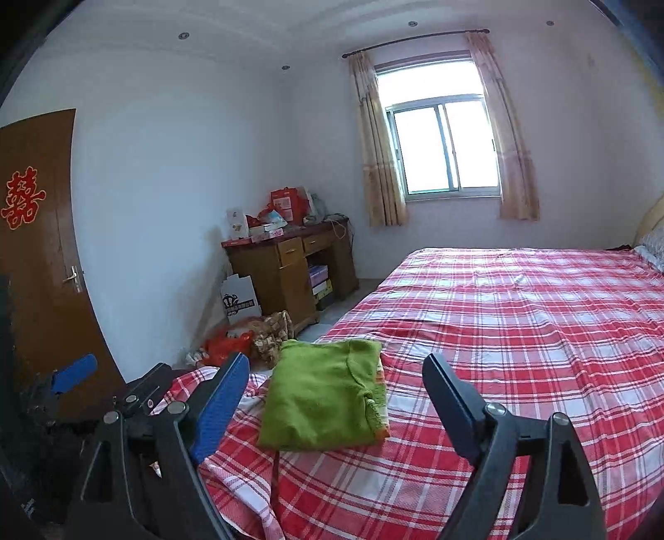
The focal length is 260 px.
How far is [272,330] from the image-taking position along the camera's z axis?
1626mm

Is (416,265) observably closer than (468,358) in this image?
No

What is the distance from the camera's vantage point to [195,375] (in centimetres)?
50.7

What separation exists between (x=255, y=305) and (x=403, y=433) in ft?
5.568

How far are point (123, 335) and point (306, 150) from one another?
2412mm

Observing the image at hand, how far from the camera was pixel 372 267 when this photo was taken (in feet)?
8.365

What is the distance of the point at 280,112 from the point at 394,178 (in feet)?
4.752

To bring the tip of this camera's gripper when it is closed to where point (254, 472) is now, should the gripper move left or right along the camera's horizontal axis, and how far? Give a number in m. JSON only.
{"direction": "left", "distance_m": 0.115}

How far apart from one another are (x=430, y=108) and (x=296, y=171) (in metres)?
1.541

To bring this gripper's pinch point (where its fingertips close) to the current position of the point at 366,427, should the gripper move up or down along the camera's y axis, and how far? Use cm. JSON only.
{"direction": "down", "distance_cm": 16.2}

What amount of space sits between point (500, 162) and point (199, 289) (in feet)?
8.485

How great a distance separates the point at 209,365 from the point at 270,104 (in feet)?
8.184

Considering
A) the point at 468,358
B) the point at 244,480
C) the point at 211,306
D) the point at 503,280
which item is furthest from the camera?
the point at 211,306

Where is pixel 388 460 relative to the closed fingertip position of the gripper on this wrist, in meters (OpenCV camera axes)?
(0.073, 0.205, 0.155)

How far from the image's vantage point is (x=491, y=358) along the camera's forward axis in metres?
0.438

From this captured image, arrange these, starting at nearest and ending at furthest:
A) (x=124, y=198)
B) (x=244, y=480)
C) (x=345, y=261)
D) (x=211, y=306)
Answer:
(x=244, y=480)
(x=124, y=198)
(x=211, y=306)
(x=345, y=261)

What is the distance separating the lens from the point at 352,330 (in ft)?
2.166

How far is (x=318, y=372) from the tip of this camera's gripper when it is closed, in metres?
0.343

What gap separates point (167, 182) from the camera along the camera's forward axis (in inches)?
54.15

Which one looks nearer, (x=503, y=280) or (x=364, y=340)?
(x=364, y=340)

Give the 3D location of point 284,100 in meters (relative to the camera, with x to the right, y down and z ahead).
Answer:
(-0.564, -2.058, 2.270)

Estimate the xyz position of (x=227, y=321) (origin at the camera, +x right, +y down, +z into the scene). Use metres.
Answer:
(-0.844, 0.290, 1.876)

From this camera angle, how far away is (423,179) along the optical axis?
2.130 metres

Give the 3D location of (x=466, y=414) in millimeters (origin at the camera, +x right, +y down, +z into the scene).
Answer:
(49, 48, 77)

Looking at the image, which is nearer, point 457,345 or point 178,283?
point 457,345

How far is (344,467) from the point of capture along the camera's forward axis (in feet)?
0.939

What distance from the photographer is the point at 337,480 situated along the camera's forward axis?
269mm
